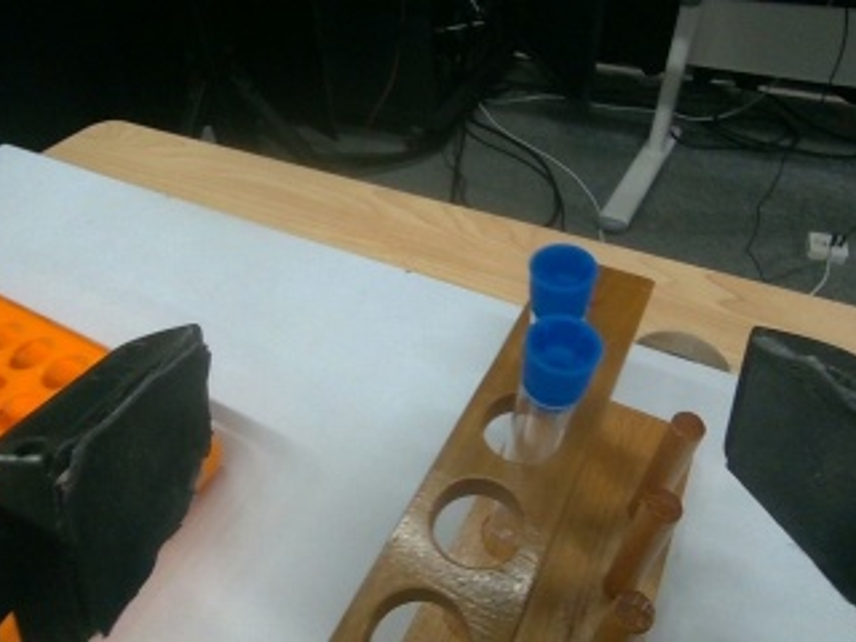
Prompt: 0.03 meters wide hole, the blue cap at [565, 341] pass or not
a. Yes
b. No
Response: a.

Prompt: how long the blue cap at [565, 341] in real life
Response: 0.020 meters

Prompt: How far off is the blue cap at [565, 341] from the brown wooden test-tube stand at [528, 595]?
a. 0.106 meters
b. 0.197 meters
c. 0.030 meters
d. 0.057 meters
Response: d.

